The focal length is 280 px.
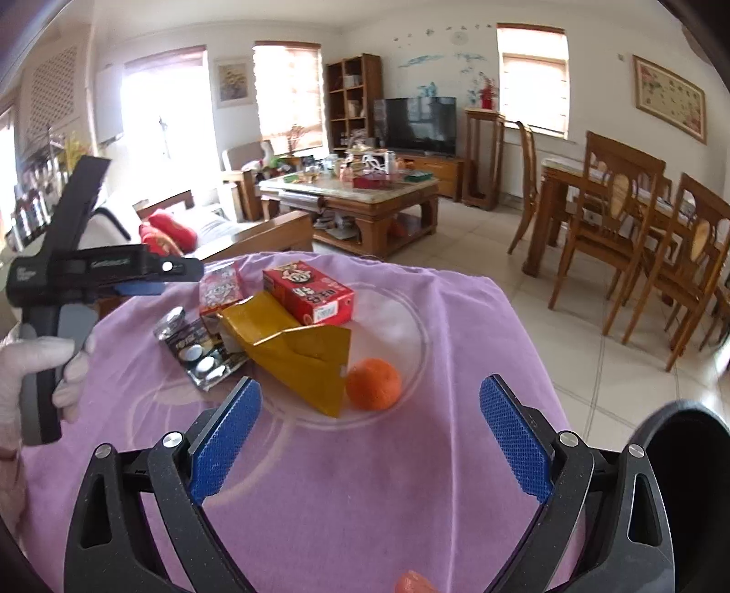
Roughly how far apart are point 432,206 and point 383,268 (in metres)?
1.944

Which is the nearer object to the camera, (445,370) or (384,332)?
(445,370)

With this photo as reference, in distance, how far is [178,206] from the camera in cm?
219.4

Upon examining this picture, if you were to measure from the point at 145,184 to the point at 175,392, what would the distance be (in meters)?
3.335

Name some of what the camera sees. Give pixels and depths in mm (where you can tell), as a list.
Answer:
- blister pack (201, 351): 234 mm
- glass plate (419, 346)
- coffee table (356, 200): 1609 mm
- purple-covered table (365, 501): 132 mm
- orange (373, 383): 178 mm
- red carton (310, 291): 243 mm

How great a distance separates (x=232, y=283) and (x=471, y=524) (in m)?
0.290

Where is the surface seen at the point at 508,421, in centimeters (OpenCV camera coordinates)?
(4.8, 3.9, 8.1)

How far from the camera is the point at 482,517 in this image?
114 millimetres

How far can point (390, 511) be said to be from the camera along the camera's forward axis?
0.126m

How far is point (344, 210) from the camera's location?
1.719m

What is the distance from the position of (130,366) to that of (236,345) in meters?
0.138

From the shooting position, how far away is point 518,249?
1.965 meters

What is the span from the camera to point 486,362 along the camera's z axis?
0.204 meters

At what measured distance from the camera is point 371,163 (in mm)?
2027

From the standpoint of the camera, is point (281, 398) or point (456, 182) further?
point (456, 182)

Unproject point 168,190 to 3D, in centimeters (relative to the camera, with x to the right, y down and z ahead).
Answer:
(-222.8, -129.6, 240.6)

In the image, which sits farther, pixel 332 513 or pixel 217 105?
pixel 217 105

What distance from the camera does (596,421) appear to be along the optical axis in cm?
80.4
